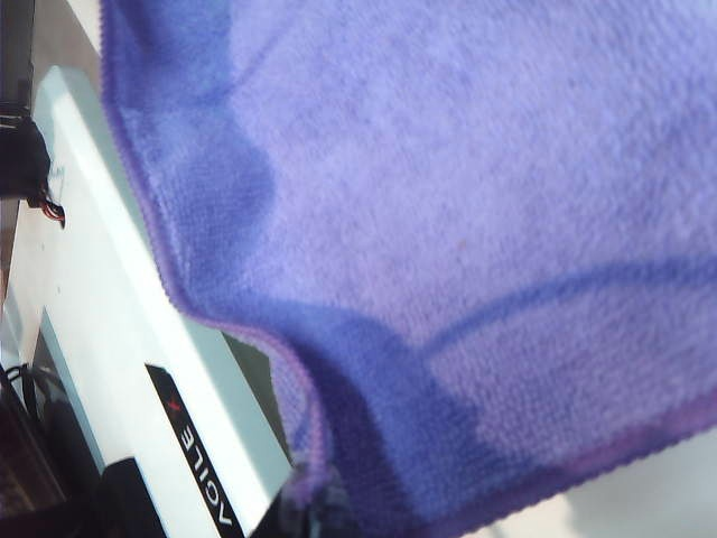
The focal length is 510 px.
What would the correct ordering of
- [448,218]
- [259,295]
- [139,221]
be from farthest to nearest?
[139,221] > [259,295] > [448,218]

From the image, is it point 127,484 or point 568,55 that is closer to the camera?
point 568,55

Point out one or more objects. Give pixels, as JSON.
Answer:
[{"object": "hem", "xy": [213, 319]}]

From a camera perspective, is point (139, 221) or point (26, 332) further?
point (26, 332)

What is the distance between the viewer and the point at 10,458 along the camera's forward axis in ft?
1.279

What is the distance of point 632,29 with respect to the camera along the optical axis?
0.104m

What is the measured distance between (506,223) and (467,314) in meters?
0.025

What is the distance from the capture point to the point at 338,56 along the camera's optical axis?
15.6 centimetres

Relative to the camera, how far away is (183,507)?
1.036 ft

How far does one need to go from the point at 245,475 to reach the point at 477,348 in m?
0.193

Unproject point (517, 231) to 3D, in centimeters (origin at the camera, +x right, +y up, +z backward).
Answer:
(3.6, 0.8, -12.0)

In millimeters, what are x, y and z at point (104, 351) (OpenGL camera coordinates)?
(-196, -63, -385)

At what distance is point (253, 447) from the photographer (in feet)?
0.916

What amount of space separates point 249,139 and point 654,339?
146 mm

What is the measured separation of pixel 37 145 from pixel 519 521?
1.441ft

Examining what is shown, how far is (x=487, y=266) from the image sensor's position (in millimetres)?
126

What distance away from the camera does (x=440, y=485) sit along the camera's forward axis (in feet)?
0.447

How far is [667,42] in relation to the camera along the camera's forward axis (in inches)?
3.96
